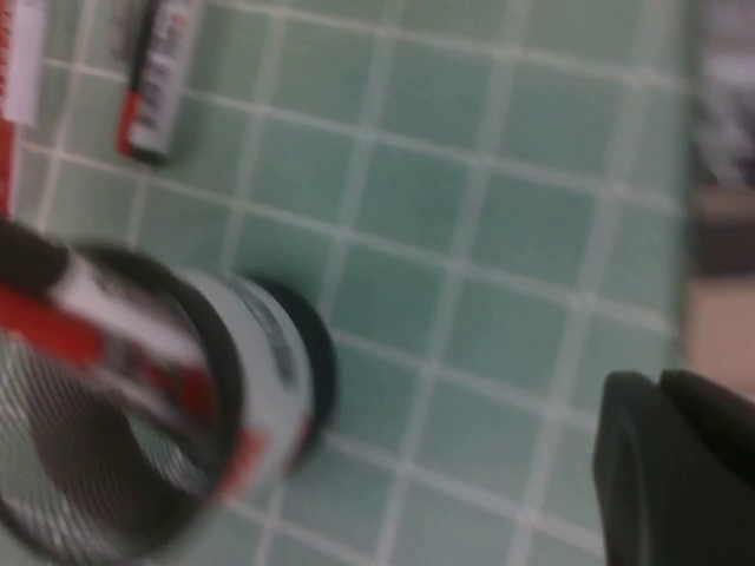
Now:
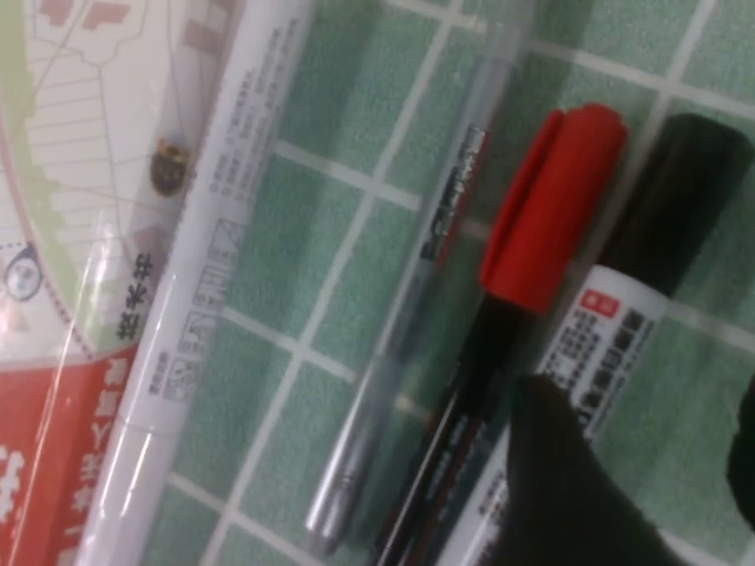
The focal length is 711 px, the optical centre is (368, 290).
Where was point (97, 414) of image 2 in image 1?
out of view
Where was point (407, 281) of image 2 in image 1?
out of view
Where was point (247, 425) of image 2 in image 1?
[75, 24]
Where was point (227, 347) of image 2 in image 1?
out of view
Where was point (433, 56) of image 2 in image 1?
out of view
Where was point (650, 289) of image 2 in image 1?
out of view
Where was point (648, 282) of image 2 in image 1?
out of view
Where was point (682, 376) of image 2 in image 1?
out of view
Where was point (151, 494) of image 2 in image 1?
[30, 57]
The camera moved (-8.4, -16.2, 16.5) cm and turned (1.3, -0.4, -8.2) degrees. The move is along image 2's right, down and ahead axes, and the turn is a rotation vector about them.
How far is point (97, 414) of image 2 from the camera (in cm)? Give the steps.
Same point in image 1: out of view, so can't triangulate
Depth by eye ≈ 15.6 cm
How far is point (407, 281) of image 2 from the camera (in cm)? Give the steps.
Same point in image 1: out of view, so can't triangulate
Depth by eye ≈ 15.1 cm
